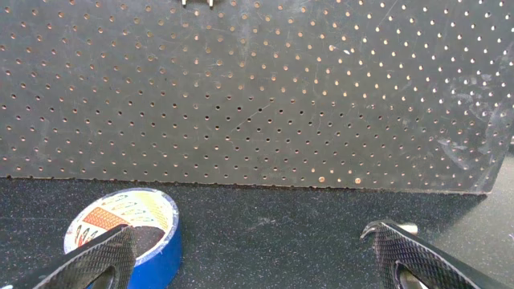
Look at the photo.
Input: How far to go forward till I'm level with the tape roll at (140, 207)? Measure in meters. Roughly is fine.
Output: 0.13 m
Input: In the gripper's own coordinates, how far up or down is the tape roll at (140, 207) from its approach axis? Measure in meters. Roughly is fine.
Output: Down by 0.11 m
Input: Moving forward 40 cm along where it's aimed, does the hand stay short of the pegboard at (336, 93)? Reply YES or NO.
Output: NO
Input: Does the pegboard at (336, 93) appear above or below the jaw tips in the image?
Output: Above
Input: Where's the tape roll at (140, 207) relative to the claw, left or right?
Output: Left
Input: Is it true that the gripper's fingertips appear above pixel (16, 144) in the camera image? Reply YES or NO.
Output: NO
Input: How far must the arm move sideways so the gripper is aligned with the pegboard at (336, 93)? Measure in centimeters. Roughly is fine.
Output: Right by 9 cm
